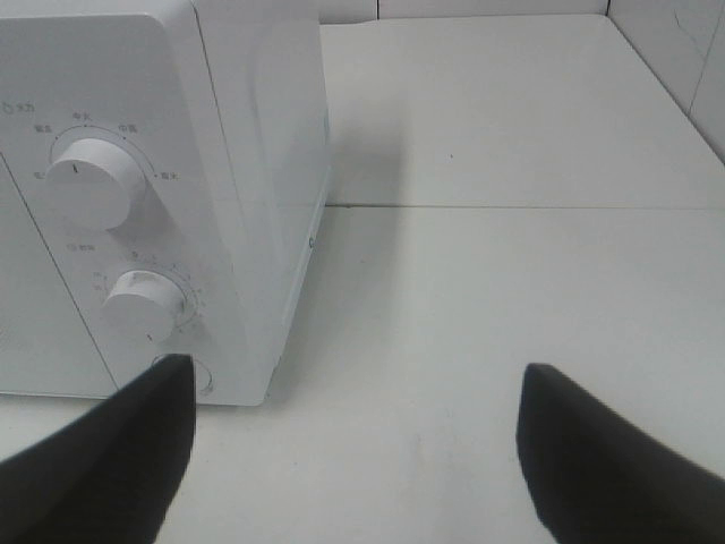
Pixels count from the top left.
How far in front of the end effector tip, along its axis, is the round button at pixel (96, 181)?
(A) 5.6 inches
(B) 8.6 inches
(A) 5.6 inches

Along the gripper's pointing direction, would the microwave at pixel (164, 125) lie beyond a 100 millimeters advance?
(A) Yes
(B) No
(A) Yes

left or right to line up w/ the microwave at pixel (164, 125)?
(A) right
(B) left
(B) left

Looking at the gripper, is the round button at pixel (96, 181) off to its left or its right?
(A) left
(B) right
(A) left

